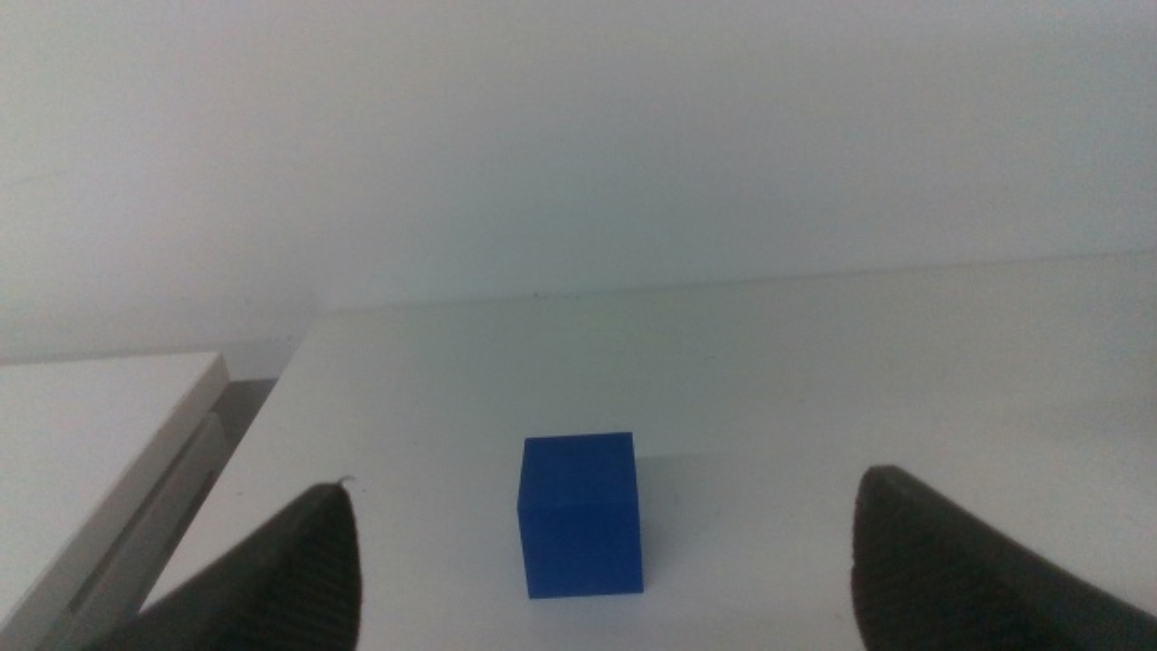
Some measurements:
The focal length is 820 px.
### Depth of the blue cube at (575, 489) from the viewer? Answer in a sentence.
The distance from the camera to the blue cube at (575, 489) is 34.4 cm.

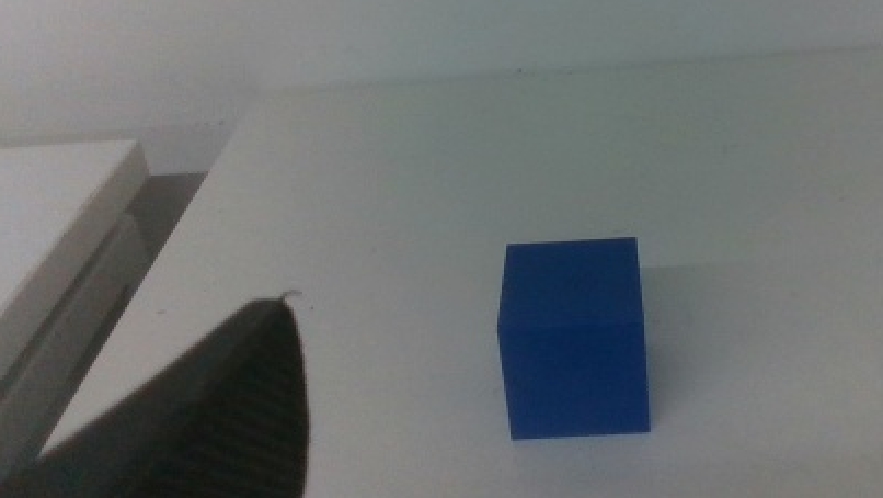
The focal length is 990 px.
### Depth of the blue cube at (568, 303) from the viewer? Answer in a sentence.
The distance from the camera to the blue cube at (568, 303) is 34.6 cm.

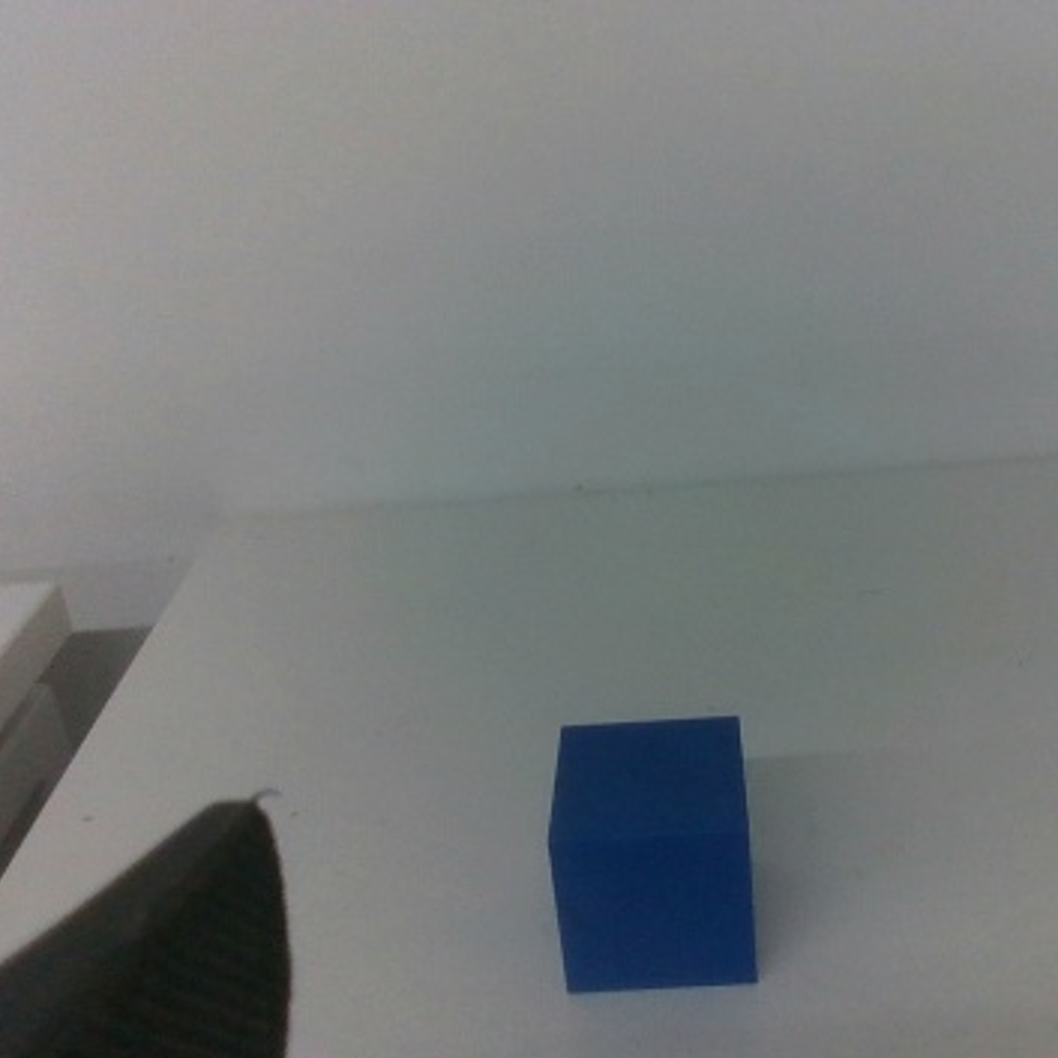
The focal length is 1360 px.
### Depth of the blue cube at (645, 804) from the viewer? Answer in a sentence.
The distance from the camera to the blue cube at (645, 804) is 34.7 cm.

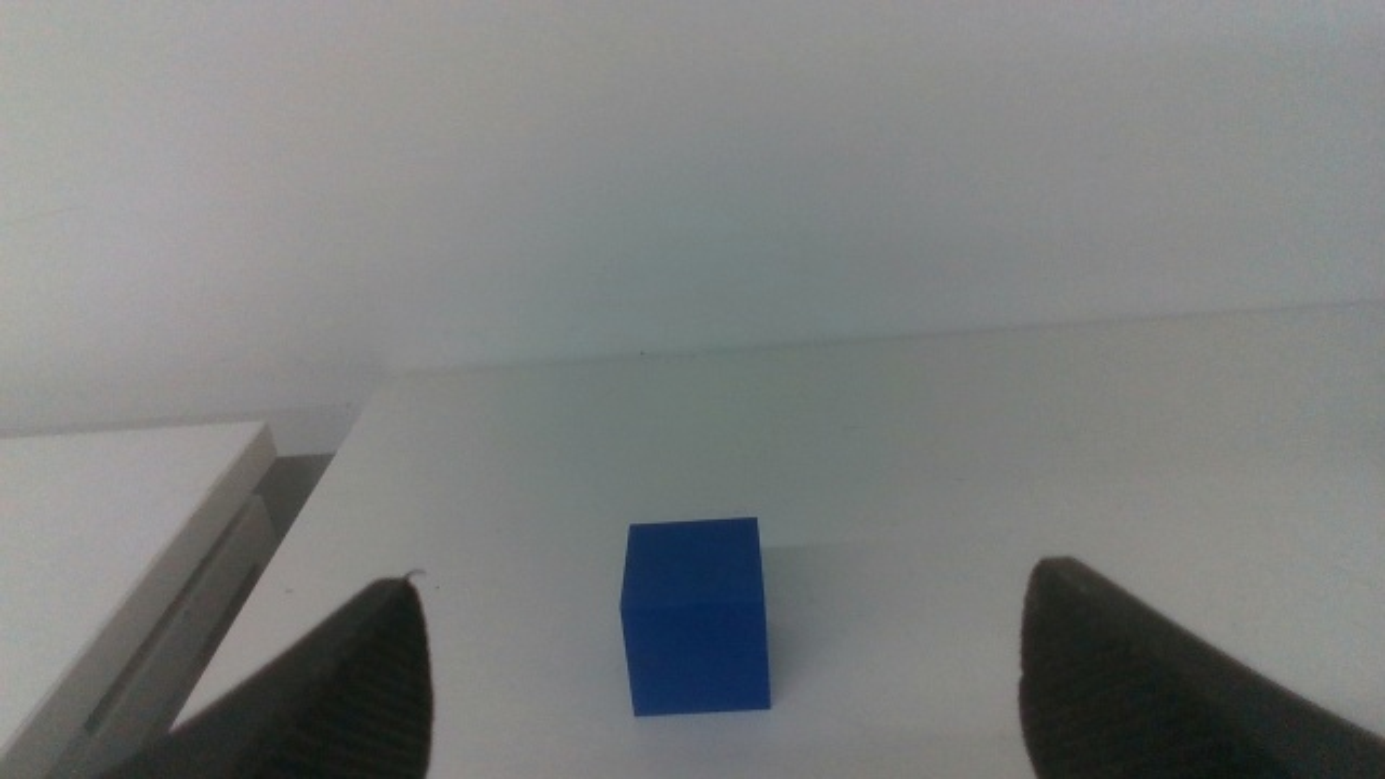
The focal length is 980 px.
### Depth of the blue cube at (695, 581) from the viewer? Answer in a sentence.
The distance from the camera to the blue cube at (695, 581) is 34.7 cm.

